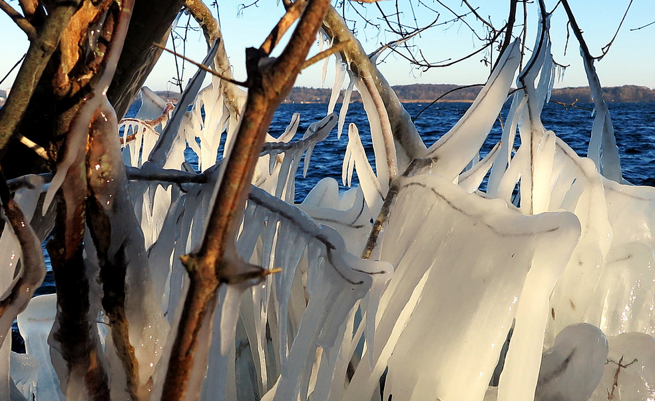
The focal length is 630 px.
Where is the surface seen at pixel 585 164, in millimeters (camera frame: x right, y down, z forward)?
(1154, -158, 2728)

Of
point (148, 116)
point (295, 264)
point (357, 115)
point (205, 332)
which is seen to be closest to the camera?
point (205, 332)

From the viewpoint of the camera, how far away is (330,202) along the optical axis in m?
3.34

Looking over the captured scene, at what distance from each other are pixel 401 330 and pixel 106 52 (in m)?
1.07

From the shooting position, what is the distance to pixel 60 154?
3.78 feet

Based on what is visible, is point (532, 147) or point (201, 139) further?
point (201, 139)

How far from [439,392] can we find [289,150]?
1257mm

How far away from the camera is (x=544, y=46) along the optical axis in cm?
203

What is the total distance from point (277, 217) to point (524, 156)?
1.11m

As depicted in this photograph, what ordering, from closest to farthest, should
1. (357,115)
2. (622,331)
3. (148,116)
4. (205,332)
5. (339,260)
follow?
(205,332)
(339,260)
(622,331)
(148,116)
(357,115)

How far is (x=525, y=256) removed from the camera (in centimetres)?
159

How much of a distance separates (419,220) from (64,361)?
1.02 meters

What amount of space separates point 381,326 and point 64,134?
1013 millimetres

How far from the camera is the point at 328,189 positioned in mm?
3371

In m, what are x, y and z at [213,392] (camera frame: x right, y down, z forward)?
(-0.24, 0.40, 1.33)

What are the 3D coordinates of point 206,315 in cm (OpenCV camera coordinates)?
(-17, 16, 87)

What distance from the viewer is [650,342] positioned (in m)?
2.34

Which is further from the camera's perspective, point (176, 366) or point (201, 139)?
point (201, 139)

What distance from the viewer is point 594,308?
3.05m

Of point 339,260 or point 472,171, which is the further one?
point 472,171

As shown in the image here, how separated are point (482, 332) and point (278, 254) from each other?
0.59 m

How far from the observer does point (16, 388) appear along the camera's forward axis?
6.48ft

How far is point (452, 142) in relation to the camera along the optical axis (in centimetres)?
203
